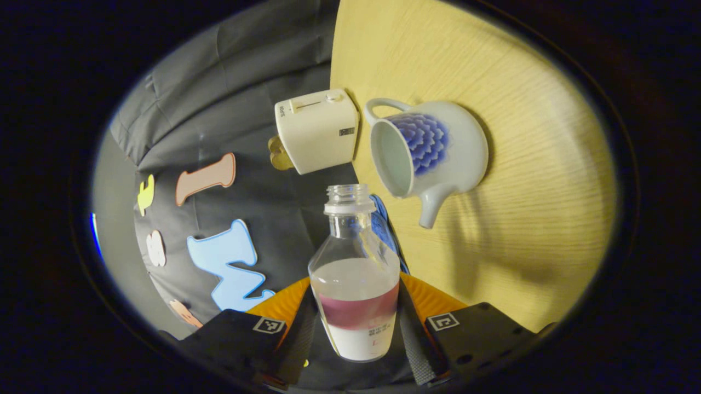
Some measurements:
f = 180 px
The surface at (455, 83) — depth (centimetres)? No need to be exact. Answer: 9 centimetres.
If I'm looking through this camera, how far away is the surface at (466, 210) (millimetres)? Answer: 133 millimetres.
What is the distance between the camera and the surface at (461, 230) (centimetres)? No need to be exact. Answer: 15 centimetres.
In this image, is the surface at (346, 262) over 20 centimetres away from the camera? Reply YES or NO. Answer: NO.
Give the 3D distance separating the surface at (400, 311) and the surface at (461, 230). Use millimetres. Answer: 108 millimetres.
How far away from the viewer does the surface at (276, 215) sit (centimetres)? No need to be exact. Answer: 47 centimetres.
